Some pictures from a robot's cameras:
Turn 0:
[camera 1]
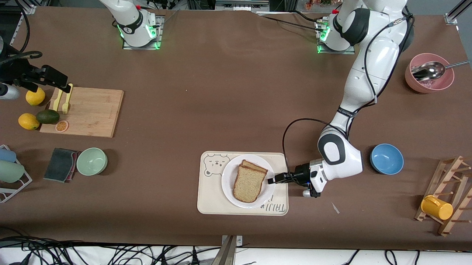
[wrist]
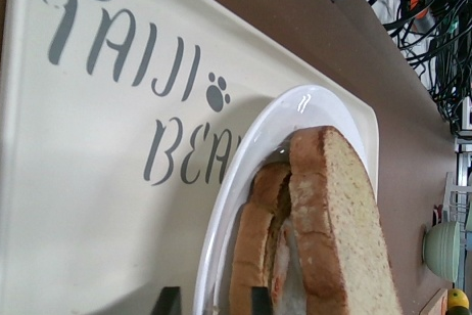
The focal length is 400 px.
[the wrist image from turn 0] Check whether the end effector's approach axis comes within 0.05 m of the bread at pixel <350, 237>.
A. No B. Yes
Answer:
A. No
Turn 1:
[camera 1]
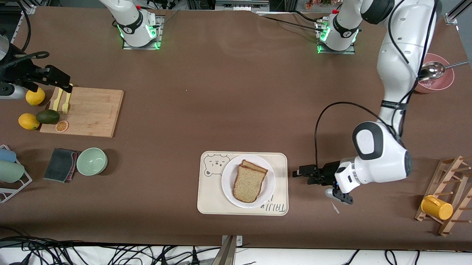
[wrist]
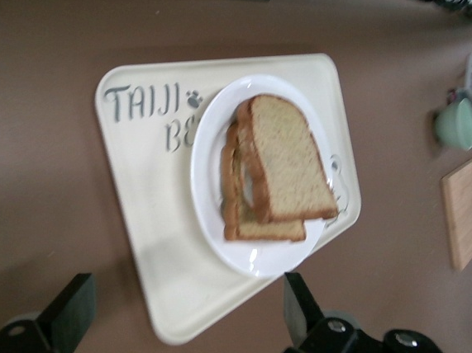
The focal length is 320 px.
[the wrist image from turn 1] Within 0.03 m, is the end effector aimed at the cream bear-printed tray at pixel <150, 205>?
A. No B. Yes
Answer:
A. No
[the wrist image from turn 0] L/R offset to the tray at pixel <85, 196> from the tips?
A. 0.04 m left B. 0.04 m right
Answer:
A. 0.04 m left
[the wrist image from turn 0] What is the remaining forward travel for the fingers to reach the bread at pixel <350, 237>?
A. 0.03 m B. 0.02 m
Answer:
A. 0.03 m
